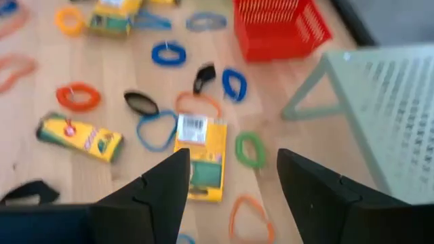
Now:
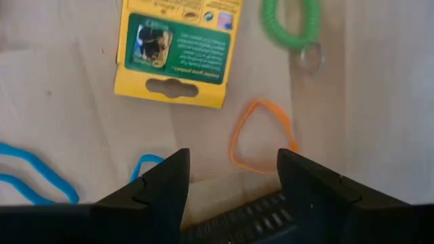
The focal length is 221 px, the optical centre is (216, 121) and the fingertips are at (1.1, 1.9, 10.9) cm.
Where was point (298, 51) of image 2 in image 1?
[257, 168]
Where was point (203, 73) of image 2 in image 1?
[210, 184]
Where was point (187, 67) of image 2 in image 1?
[202, 181]
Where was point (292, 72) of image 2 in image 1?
[258, 180]
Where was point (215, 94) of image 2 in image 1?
[217, 194]
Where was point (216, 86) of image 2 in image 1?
[217, 190]
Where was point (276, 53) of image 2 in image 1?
[247, 171]
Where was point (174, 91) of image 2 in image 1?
[196, 193]
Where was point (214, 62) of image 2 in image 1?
[215, 178]
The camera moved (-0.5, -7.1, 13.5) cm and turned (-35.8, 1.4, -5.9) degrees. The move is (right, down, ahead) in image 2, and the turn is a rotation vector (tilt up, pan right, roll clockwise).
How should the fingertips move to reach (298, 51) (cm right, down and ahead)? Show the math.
Same point in image 1: (257, 168)
Lens distortion: small
Corrected for the turn = (257, 168) rotated by (35.8, -1.4, 5.9) degrees = (256, 28)
Shift in x = 256 - 298 = -42 px
Pixels from centre = 256 - 216 = 40 px
Depth = (focal length * move right - pixels from centre * move ahead) / shift = (221 * (-0.5) - 40 * 13.5) / (-42) = (-110.5 - 540) / (-42) = -650.5 / (-42) = 15.5 cm
Right of the camera = (x - centre x) * depth / focal length = (298 - 216) * 15.5 / 221 = 5.8 cm
Down from the camera = (y - centre y) * depth / focal length = (51 - 121) * 15.5 / 221 = -4.9 cm
From the fingertips = (right, down, depth) - fingertips = (5.8, -4.9, 15.5) - (1.1, 1.9, 10.9) = (4.7, -6.8, 4.6) cm
If I closed now, would that point be between the fingertips? no
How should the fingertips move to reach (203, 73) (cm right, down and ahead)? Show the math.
Same point in image 1: (210, 184)
Lens distortion: small
Corrected for the turn = (210, 184) rotated by (35.8, -1.4, 5.9) degrees = (205, 40)
Shift in y = 40 - 73 = -33 px
Pixels from centre = 40 - 121 = -81 px
Depth = (focal length * move down - pixels from centre * move ahead) / shift = (221 * (-7.1) - (-81) * 13.5) / (-33) = (-1569.1 - (-1093.5)) / (-33) = -475.6 / (-33) = 14.4 cm
Right of the camera = (x - centre x) * depth / focal length = (203 - 216) * 14.4 / 221 = -0.8 cm
Down from the camera = (y - centre y) * depth / focal length = (73 - 121) * 14.4 / 221 = -3.1 cm
From the fingertips = (right, down, depth) - fingertips = (-0.8, -3.1, 14.4) - (1.1, 1.9, 10.9) = (-1.9, -5.0, 3.5) cm
If I closed now, would that point be between the fingertips? no
